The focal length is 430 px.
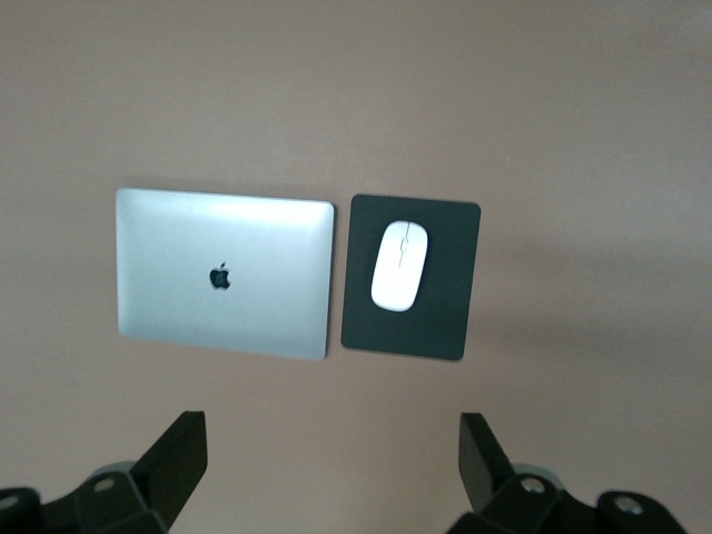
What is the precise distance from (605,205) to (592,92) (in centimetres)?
13.4

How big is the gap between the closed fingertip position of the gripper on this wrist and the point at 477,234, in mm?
425

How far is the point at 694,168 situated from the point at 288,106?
495mm

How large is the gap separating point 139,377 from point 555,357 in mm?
583

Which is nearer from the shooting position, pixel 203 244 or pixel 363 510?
pixel 203 244

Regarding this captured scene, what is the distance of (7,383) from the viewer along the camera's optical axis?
0.656m

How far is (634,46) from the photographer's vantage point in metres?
0.492

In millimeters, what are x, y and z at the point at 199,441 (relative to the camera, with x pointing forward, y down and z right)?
(147, 58, -55)

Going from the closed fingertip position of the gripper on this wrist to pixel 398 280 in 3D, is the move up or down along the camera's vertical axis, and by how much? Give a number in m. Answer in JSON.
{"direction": "up", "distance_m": 0.051}

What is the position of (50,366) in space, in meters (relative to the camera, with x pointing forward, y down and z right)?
(0.644, 0.143, -0.466)

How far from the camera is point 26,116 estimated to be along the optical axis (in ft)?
1.933

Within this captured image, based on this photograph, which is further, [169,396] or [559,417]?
[169,396]

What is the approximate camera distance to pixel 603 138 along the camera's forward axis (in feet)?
1.674

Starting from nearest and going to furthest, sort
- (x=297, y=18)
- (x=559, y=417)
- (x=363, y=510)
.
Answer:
(x=297, y=18), (x=559, y=417), (x=363, y=510)

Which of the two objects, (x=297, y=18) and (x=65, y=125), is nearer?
(x=297, y=18)

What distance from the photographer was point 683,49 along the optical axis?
0.487 m

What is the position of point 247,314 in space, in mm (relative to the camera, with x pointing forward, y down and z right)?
(588, 58, -153)

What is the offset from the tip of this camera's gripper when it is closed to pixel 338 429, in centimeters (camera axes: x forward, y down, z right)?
(44.0, 16.0, -1.9)

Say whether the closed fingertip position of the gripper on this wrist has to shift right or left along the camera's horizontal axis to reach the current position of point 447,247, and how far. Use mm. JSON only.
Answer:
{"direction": "right", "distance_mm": 123}

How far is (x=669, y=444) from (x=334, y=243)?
0.508m

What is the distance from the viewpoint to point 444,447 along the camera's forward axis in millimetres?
591

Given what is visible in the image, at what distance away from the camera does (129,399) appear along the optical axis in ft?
2.088

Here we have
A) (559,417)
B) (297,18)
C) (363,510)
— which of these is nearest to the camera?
(297,18)

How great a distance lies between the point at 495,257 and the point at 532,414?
217 millimetres

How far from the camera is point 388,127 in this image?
537 mm

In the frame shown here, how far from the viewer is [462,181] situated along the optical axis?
1.759 ft

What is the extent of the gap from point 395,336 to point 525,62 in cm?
37.2
